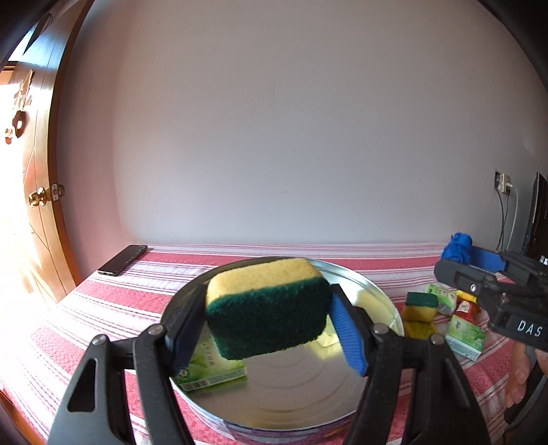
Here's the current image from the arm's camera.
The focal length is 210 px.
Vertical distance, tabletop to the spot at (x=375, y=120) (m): 0.330
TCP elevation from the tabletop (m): 0.133
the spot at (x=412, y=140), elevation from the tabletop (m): 0.298
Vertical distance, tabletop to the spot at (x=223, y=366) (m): 0.032
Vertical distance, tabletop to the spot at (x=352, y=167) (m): 0.198
